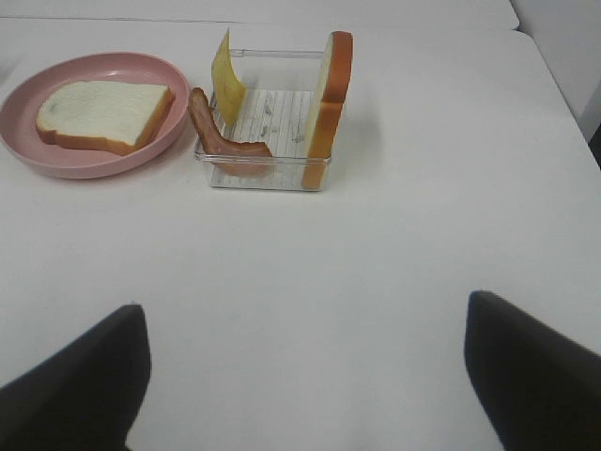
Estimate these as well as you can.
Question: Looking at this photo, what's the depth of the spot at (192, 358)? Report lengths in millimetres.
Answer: It's 362 mm away.

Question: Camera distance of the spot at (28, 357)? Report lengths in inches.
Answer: The camera is 14.3 in from the spot at (28, 357).

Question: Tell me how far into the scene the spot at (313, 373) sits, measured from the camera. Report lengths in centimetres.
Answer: Depth: 35.4 cm.

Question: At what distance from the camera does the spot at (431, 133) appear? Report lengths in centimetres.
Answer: 53.2 cm from the camera.

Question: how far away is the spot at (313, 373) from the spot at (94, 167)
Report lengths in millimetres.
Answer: Just about 291 mm.

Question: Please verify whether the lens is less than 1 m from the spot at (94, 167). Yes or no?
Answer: Yes.

